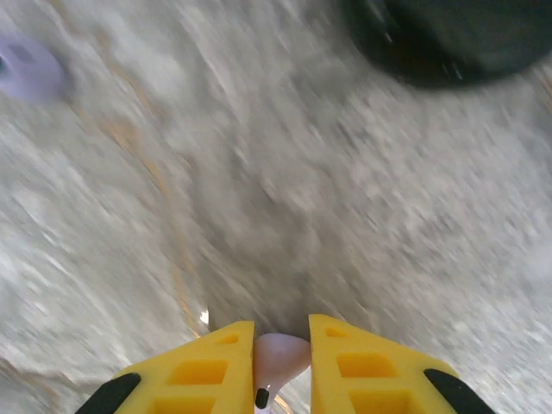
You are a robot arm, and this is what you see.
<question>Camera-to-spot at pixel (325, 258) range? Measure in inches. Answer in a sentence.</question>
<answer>In camera coordinates, the spot at pixel (325, 258) has a depth of 3.5 in.</answer>
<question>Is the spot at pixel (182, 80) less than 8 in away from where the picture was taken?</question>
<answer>yes</answer>
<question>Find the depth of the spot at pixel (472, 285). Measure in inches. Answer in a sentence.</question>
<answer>Measured from the camera, the spot at pixel (472, 285) is 3.5 in away.</answer>
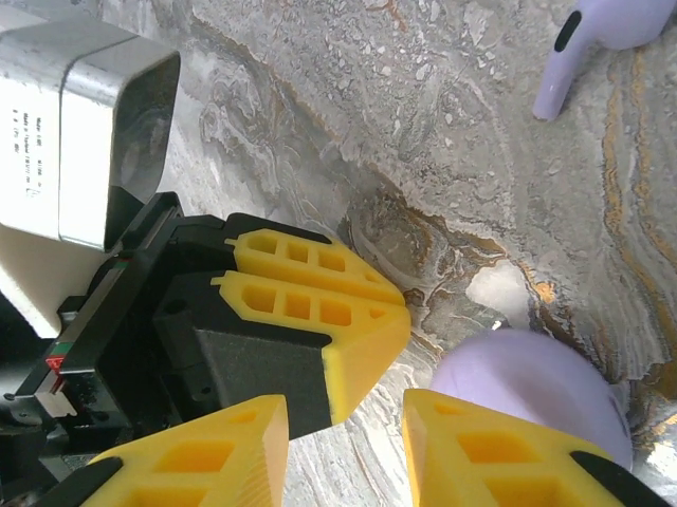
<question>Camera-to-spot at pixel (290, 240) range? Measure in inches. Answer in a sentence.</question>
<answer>In camera coordinates, the spot at pixel (290, 240) has a depth of 5.8 in.</answer>
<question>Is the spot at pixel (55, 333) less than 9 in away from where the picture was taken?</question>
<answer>yes</answer>
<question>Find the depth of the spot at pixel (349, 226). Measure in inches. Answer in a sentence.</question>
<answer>Measured from the camera, the spot at pixel (349, 226) is 6.6 in away.</answer>
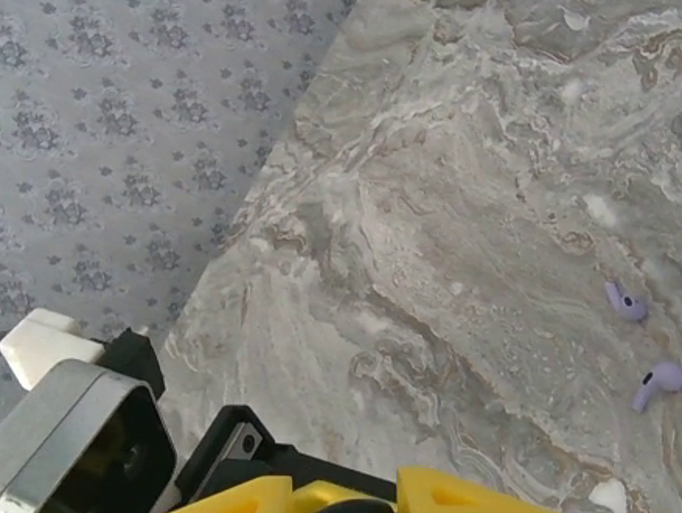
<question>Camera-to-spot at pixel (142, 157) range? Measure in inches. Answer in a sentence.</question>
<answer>In camera coordinates, the spot at pixel (142, 157) has a depth of 27.9 in.</answer>
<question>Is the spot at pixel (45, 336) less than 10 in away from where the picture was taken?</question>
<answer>yes</answer>
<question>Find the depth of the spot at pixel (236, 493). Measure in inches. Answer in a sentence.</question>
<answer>Measured from the camera, the spot at pixel (236, 493) is 3.2 in away.</answer>
